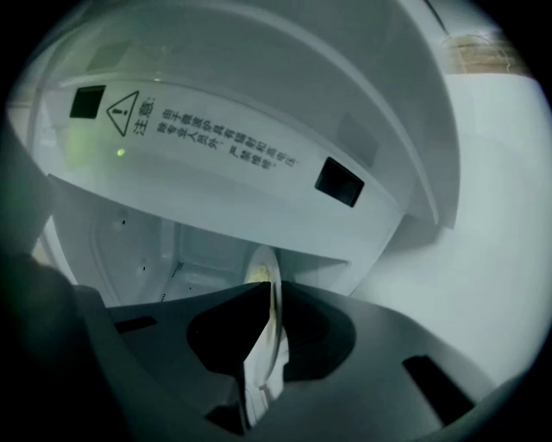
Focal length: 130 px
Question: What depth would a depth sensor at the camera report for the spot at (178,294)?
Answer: 24.7 cm.

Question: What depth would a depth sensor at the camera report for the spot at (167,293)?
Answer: 22.7 cm.

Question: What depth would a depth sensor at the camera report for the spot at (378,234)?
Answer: 6.6 cm.

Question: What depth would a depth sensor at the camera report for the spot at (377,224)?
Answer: 6.2 cm.

